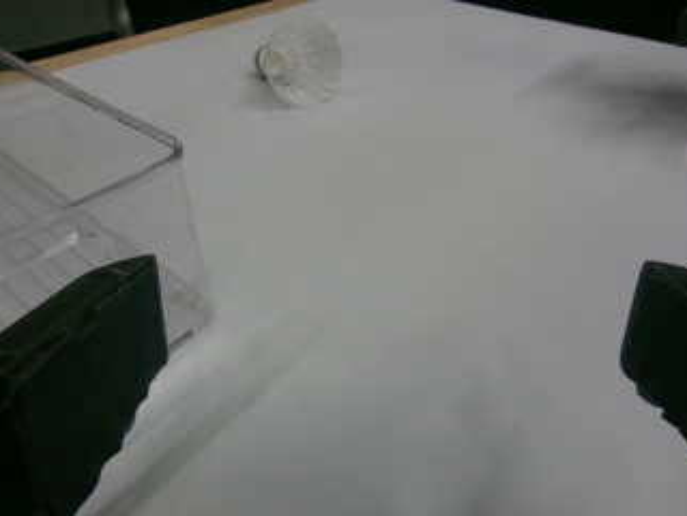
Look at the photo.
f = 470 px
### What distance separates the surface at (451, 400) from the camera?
about 17.2 cm

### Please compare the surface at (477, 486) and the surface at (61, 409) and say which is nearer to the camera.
the surface at (61, 409)

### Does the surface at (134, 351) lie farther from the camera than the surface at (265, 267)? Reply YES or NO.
NO

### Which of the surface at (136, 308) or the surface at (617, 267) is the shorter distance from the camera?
the surface at (136, 308)

